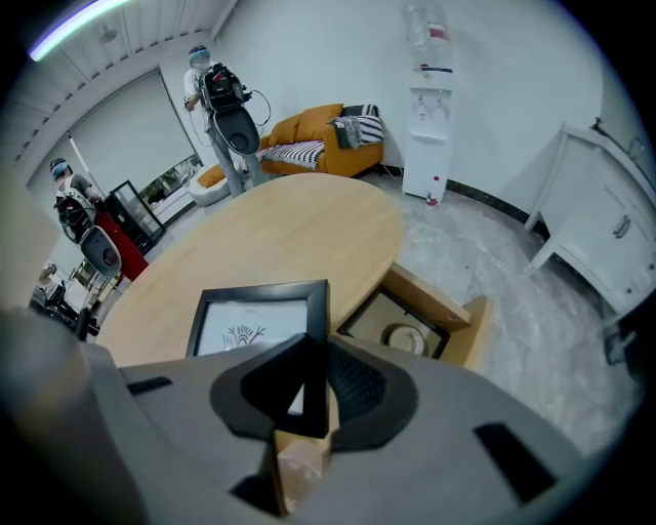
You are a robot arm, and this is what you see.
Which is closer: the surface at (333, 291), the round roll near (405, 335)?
the surface at (333, 291)

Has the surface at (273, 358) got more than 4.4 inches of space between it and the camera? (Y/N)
N

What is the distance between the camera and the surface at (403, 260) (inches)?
approx. 27.1 inches

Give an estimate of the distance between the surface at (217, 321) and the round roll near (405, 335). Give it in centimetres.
approx. 24.5 centimetres

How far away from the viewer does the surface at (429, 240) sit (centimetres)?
approx. 72.7 centimetres

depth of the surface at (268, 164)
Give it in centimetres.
approx. 146.8 centimetres

